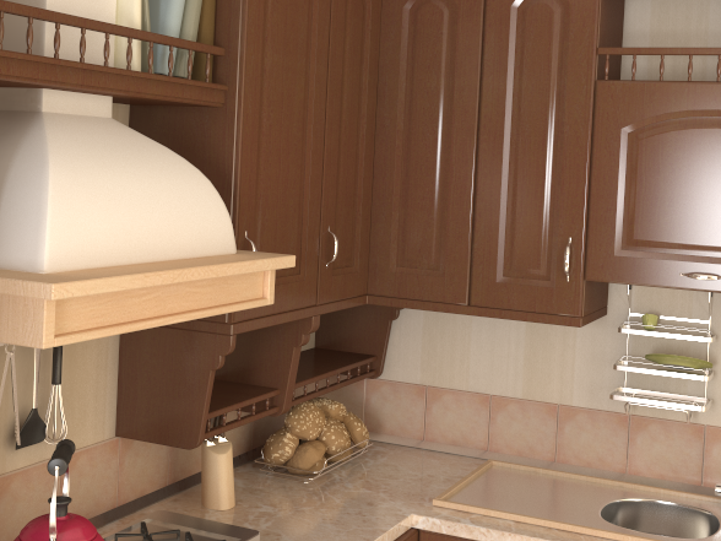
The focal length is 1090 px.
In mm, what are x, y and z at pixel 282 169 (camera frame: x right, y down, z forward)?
(-183, -236, 2545)

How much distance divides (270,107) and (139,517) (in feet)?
3.27

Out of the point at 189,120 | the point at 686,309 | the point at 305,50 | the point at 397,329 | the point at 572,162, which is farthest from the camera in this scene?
the point at 397,329

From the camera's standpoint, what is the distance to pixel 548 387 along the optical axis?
10.3 feet

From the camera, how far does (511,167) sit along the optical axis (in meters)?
2.84

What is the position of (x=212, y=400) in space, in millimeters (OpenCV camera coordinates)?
(-353, 309, 2632)

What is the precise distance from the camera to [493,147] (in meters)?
2.85

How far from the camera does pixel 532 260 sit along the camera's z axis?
2830mm

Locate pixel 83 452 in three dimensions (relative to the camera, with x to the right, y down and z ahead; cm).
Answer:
(-61, 40, 244)

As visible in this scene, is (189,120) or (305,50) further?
(305,50)

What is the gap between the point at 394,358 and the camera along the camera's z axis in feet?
11.0

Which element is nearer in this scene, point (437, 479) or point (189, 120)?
point (189, 120)

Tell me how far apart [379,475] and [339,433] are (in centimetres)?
16

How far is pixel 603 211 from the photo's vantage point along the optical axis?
2737mm

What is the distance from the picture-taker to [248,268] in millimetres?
2126

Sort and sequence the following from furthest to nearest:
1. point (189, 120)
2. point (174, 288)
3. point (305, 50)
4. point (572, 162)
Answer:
1. point (572, 162)
2. point (305, 50)
3. point (189, 120)
4. point (174, 288)

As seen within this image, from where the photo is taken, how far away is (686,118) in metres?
2.64

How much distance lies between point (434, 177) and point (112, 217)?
122cm

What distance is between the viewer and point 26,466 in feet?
7.48

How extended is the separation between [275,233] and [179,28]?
543 mm

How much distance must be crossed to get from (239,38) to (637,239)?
1.11 metres

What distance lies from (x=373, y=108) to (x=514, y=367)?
0.86 metres

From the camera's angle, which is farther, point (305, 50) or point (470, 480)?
point (470, 480)
